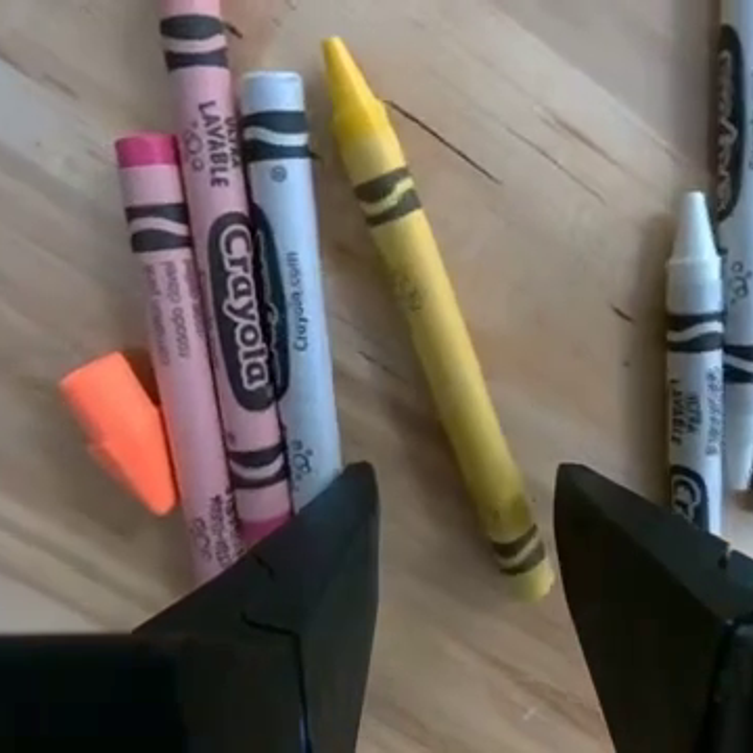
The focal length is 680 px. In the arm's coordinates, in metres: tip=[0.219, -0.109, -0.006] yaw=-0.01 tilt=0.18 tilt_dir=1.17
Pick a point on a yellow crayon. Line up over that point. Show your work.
Yellow crayon: pixel (364, 134)
Spot straight below the gripper: (476, 486)
Error right in the picture ≈ -0.018 m
Error up in the picture ≈ 0.054 m
Picture right, in the arm's axes = (cos(yaw), sin(yaw)) = (cos(-0.01), sin(-0.01)) = (1.000, -0.010)
Picture up, in the arm's axes = (-sin(yaw), cos(yaw)) = (0.010, 1.000)
Move = error right × picture right + error up × picture up = -0.018 × (1.000, -0.010) + 0.054 × (0.010, 1.000) = (-0.017, 0.054) m
Goal = tip + move = (0.219, -0.109) + (-0.017, 0.054) = (0.202, -0.055) m
Length of the move = √((-0.017)² + 0.054²) = 0.057 m
Lined up before the move (within 0.02 m)? 0.057 ≥ 0.02, so no
